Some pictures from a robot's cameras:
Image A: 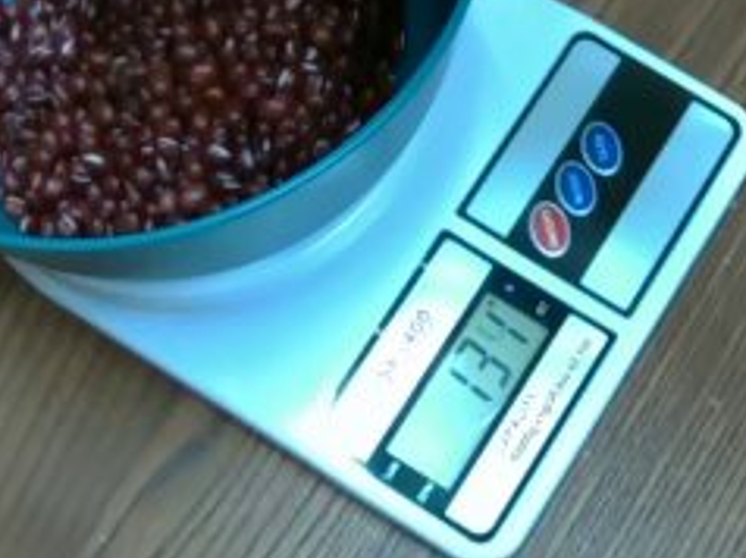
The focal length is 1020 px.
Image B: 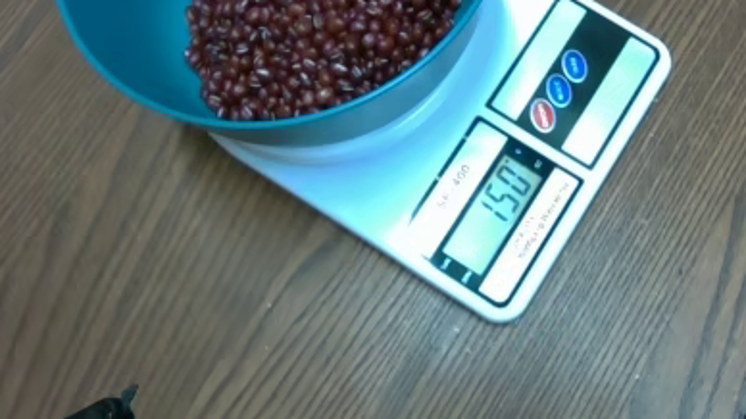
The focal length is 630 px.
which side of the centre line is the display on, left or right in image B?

Right.

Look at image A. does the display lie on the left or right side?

Right.

